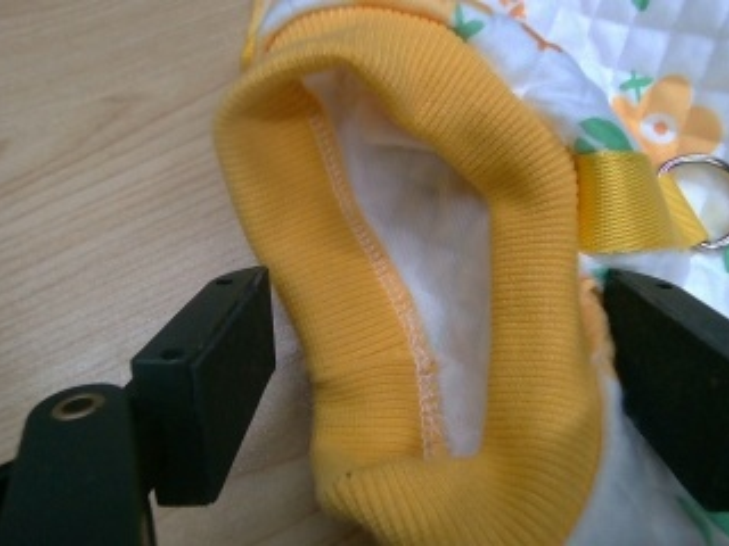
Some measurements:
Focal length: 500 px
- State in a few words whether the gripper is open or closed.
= Open.
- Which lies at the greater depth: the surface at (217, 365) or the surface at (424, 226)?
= surface at (424, 226)
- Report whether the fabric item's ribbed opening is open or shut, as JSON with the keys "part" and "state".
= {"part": "ribbed opening", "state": "open"}
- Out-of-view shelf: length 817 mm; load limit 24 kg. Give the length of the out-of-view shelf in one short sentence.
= The out-of-view shelf is 817 mm long.
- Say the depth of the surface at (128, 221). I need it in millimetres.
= 130
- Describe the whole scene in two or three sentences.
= A white quilted fabric item with an orange and green floral print lies on a light wood-grain surface, with a ribbed yellow band around its opening. A yellow ribbon loop holding a metal ring is attached at the right. Black gripper parts reach in from the lower left and the right edge.
